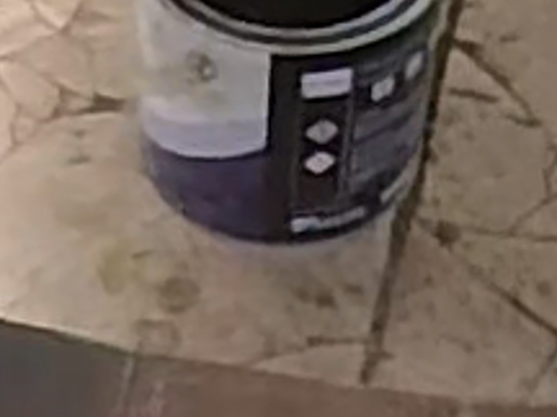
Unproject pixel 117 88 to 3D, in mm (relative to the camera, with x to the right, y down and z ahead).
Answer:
(-86, -64, 874)

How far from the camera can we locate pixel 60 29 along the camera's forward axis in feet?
2.943

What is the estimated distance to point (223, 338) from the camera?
79.0cm

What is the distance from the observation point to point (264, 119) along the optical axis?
737mm

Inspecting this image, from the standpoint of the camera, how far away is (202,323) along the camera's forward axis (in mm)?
795

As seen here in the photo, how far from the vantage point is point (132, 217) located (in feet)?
2.706

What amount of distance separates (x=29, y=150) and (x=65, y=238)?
0.195 ft

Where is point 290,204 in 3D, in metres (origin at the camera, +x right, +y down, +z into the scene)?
(0.006, -0.002, 0.787)

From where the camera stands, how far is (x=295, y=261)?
821 millimetres

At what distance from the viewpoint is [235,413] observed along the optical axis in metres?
0.494

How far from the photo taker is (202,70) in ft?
2.384

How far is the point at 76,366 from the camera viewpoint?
1.631 feet

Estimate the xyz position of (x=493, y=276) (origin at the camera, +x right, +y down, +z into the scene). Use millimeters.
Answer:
(108, 34, 818)
